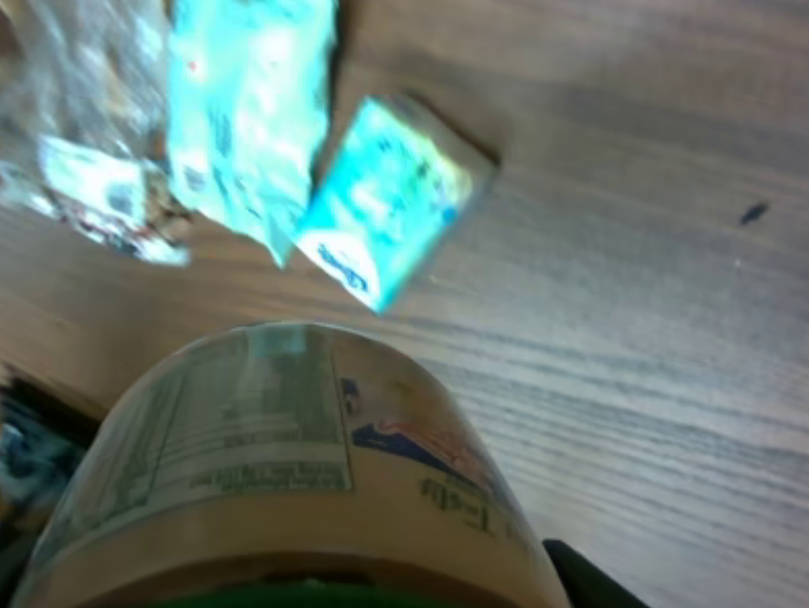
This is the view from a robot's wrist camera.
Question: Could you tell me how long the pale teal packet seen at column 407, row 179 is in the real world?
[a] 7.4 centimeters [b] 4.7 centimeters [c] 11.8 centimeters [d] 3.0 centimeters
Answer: a

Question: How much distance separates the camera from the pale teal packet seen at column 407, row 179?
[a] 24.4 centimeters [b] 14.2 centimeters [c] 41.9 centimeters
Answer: a

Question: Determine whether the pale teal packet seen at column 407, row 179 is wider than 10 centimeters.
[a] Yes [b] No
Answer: b

